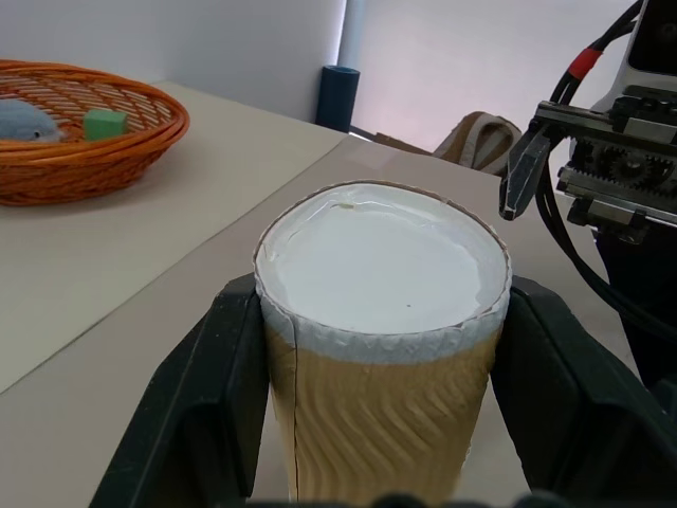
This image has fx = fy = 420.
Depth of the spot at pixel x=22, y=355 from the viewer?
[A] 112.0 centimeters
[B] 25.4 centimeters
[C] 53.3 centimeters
[B] 25.4 centimeters
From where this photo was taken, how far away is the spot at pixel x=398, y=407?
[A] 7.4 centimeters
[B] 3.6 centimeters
[A] 7.4 centimeters
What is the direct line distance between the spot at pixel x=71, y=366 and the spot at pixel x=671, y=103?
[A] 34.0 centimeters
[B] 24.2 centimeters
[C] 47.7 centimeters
[A] 34.0 centimeters
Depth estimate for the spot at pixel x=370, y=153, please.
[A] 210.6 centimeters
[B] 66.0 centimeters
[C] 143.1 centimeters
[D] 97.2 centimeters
[B] 66.0 centimeters
